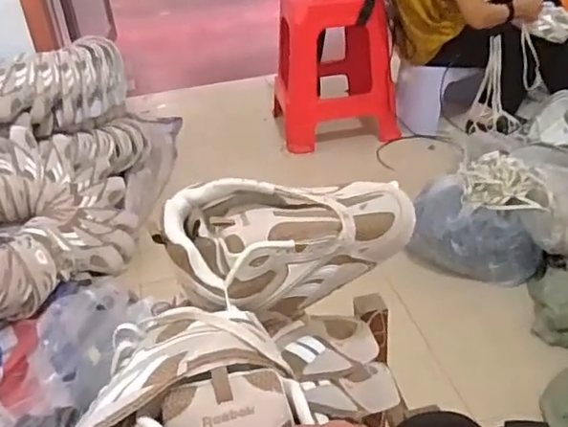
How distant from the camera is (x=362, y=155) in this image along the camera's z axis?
2.030 metres

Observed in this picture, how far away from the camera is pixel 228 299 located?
0.501 meters

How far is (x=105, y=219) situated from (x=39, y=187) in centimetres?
18.6

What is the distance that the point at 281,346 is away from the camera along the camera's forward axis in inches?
22.62

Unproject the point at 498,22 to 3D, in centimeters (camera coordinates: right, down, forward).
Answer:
(69.0, -61.3, 185.1)

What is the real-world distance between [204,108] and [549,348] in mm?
1777

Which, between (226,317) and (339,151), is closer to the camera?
(226,317)

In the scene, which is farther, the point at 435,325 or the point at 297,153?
the point at 297,153

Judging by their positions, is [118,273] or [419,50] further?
[419,50]

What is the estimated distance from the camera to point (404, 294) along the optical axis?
1385mm

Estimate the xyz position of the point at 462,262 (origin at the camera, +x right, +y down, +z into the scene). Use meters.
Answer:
(0.424, 0.117, 1.371)

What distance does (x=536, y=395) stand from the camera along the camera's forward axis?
1096 millimetres

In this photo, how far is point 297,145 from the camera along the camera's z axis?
2.045 metres

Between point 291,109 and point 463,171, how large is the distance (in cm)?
79.6

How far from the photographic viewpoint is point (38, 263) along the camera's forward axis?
135.7 centimetres

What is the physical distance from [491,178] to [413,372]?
501 mm

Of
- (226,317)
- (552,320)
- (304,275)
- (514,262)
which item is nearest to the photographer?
(226,317)

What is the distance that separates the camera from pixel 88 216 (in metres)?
1.504

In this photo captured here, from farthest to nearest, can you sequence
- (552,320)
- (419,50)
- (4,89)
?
(419,50), (4,89), (552,320)

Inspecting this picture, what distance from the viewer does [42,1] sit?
248.2 centimetres

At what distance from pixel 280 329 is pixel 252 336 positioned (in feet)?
0.470

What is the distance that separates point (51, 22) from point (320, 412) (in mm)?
2485

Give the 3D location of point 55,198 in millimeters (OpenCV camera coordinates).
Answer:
(-595, -39, 1503)
